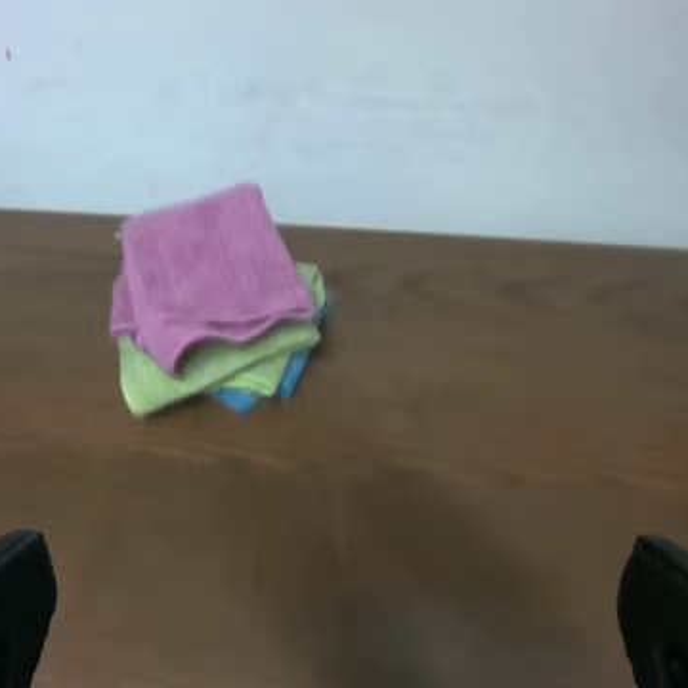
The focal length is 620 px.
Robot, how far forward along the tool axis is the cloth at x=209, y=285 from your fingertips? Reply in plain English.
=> Along the gripper's pointing direction, the cloth at x=209, y=285 lies ahead of the fingertips by 15.8 in.
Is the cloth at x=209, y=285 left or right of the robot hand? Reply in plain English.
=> With respect to the fingers, the cloth at x=209, y=285 is located on the left.
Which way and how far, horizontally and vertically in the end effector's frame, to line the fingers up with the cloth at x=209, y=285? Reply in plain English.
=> The alignment correction needed for the cloth at x=209, y=285 in the gripper's own frame is 3.9 in left and 4.2 in down.
